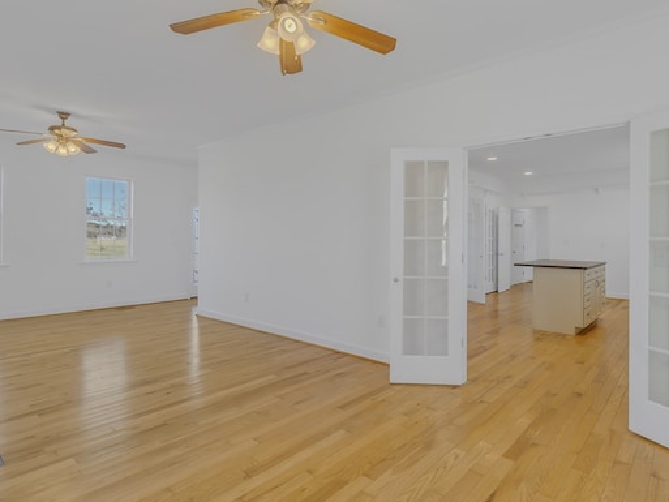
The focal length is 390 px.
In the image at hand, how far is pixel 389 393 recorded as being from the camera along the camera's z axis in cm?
331

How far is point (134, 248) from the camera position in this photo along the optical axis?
25.6 feet

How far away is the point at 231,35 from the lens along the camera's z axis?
9.53ft

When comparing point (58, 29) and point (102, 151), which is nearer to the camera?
point (58, 29)

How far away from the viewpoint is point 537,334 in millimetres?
5232

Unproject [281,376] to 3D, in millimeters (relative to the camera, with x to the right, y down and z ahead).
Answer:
(-502, 1183, 3752)

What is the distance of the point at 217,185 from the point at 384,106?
330 centimetres

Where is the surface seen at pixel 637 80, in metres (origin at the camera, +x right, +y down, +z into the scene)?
(2.05, -1.15, 2.58)

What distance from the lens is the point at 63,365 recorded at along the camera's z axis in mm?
4091

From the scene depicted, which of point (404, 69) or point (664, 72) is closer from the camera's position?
point (664, 72)

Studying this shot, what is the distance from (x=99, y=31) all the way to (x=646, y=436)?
4.67 metres

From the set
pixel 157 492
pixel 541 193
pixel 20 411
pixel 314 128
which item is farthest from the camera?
pixel 541 193

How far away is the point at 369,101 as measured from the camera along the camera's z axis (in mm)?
4156

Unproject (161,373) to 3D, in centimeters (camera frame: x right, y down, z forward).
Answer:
(-166, 117, 383)

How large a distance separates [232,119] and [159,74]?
1.41 metres

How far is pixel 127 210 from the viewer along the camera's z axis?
776 centimetres

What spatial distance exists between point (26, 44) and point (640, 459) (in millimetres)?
5124

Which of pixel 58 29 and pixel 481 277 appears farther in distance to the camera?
pixel 481 277

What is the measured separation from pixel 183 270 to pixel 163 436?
6.31m

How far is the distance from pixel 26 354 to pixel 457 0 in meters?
5.42

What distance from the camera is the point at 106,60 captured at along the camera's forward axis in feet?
11.0

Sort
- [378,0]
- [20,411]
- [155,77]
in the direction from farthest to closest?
[155,77] > [20,411] > [378,0]

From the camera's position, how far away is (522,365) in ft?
12.9
